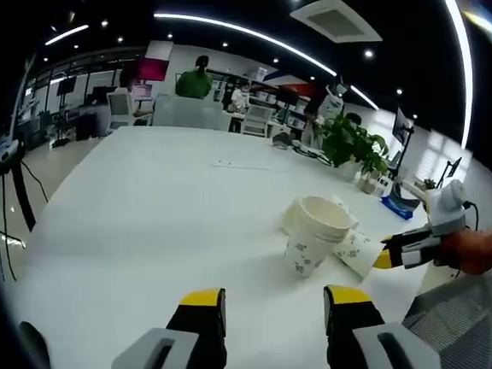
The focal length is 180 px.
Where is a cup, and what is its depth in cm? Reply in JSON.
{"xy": [322, 225], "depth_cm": 19.9}
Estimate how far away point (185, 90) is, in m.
1.743
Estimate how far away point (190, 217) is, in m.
0.290
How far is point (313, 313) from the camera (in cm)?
19.9
